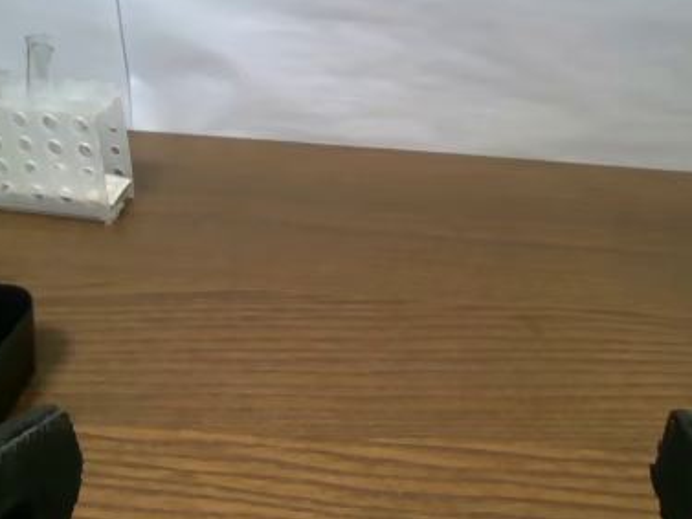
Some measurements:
Query: Quick check: how far is the surface at column 116, row 508 from the surface at column 283, row 283? Give it in cm. Round it. Answer in JSON.
Result: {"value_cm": 19}
Query: The surface at column 445, row 131 — depth? Give it in cm. Round it. Answer in JSON.
Result: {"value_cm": 63}
Query: Do you think the surface at column 307, row 98 or the surface at column 439, row 518 is closer to the camera? Answer in JSON.
Result: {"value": "surface at column 439, row 518"}
Query: Camera-wise, the surface at column 283, row 283 or the surface at column 116, row 508, which is closer? Answer in JSON.
Result: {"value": "surface at column 116, row 508"}
Query: Quick one: depth of the surface at column 346, row 459? Give it in cm. Round it. Answer in JSON.
Result: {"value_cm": 30}
